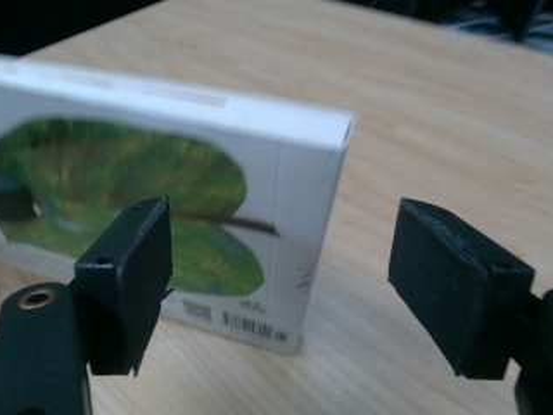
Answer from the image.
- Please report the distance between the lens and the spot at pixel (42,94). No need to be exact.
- 12 cm
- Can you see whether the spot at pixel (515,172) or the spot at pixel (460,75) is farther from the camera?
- The spot at pixel (460,75)
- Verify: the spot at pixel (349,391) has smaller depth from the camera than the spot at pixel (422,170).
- Yes
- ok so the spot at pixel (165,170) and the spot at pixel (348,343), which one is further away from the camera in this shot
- The spot at pixel (348,343)
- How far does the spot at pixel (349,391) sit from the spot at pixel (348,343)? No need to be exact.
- 2 cm
